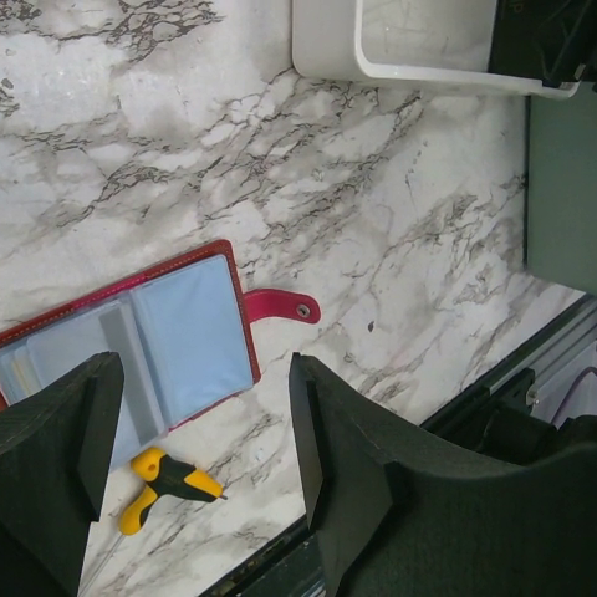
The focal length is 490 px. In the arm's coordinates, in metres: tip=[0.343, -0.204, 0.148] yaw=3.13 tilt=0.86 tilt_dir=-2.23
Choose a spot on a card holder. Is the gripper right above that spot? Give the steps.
Card holder: at (177, 320)
Where the gripper would land: (68, 294)
Gap right in the image ≈ 0.059 m
Gap up in the image ≈ -0.020 m
Image right, in the arm's axes = (cos(yaw), sin(yaw)) = (cos(3.13), sin(3.13)) = (-1.000, 0.012)
Image up, in the arm's axes = (-sin(yaw), cos(yaw)) = (-0.012, -1.000)
Move = gap right * image right + gap up * image up = 0.059 * (-1.000, 0.012) + (-0.020) * (-0.012, -1.000) = (-0.059, 0.021) m
New position = tip + move = (0.343, -0.204) + (-0.059, 0.021) = (0.284, -0.183) m
Length of the move = sqrt((-0.059)^2 + 0.021^2) = 0.063 m
Lined up (within 0.02 m)? 0.063 >= 0.02, so no
